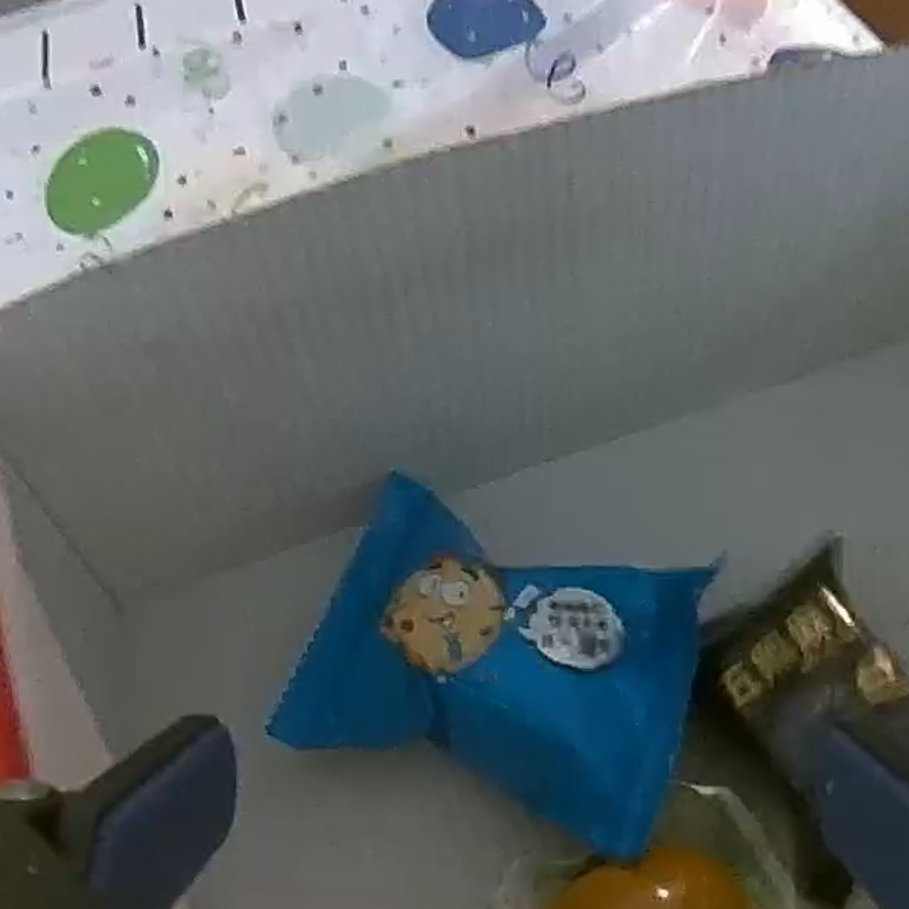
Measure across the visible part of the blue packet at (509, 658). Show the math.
True span ~ 7.9 cm
Endpoints: (331, 593), (686, 723)
Span in the image = sqrt((686 - 331)**2 + (723 - 593)**2) = 378 px
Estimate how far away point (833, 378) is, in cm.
29.1
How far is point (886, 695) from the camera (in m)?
0.220
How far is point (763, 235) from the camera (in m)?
0.238
